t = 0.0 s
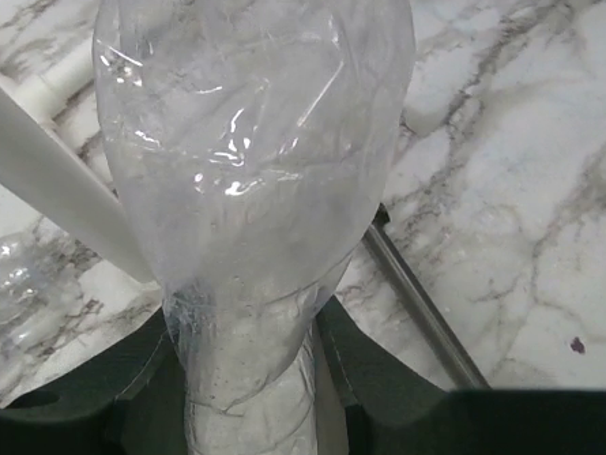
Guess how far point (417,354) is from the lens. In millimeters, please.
329 mm.
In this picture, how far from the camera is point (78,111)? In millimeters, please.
422 mm.
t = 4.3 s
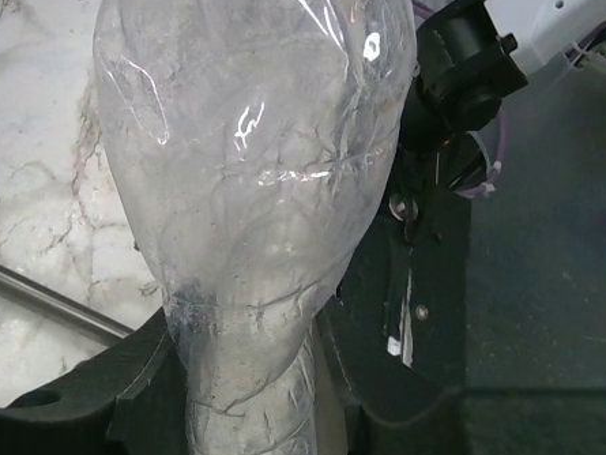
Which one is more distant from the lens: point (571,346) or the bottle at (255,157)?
Point (571,346).
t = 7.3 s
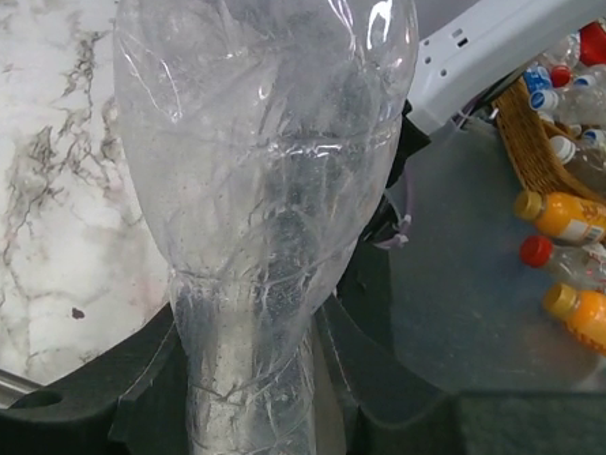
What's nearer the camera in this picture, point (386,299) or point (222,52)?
Point (222,52).
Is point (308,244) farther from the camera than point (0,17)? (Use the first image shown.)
No.
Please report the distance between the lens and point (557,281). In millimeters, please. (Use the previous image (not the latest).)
545 mm.
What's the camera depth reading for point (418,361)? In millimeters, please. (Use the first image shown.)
328 mm.
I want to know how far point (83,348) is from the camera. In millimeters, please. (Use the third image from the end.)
354 mm.
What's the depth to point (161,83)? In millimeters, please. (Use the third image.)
98 mm.
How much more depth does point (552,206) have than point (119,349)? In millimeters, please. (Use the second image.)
492 mm.
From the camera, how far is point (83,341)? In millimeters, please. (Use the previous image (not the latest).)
339 mm.
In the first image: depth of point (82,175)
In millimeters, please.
215 mm.
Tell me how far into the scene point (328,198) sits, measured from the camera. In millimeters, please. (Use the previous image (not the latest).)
111 mm.
